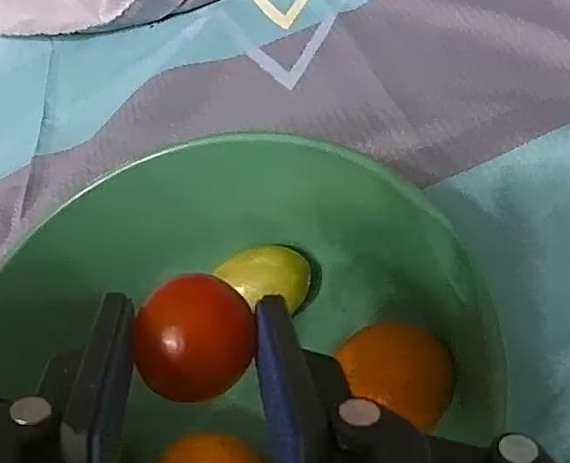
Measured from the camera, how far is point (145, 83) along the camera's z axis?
36.9 cm

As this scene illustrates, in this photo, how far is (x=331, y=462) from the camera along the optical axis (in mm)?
77

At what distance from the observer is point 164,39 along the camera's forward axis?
0.40 meters

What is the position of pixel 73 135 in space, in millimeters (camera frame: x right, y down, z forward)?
(-156, -70, 368)

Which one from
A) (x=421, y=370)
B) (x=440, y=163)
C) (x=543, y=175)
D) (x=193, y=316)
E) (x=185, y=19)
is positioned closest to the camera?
(x=193, y=316)

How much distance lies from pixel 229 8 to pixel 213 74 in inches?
2.74

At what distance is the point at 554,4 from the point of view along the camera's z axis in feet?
0.94

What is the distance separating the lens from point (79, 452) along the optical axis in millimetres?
72

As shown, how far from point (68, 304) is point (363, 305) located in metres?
0.13

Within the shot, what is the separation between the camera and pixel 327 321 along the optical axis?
22.6 cm

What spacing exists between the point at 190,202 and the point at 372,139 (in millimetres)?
110

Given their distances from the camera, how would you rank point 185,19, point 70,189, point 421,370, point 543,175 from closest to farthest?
point 421,370 < point 543,175 < point 70,189 < point 185,19

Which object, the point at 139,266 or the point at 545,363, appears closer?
the point at 545,363

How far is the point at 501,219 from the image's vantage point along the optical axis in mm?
229

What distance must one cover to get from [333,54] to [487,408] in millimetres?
253

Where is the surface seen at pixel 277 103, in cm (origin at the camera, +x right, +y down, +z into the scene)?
(-0.4, -7.7, 31.5)

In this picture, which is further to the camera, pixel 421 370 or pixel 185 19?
pixel 185 19

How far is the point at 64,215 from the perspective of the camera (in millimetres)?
212

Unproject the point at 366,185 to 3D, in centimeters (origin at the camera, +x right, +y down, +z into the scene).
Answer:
(2.7, -1.5, 17.6)

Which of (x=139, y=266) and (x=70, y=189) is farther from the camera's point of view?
(x=70, y=189)

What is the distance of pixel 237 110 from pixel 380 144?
0.313ft

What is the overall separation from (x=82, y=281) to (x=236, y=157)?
9.3 cm

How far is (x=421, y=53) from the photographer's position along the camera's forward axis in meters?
0.30
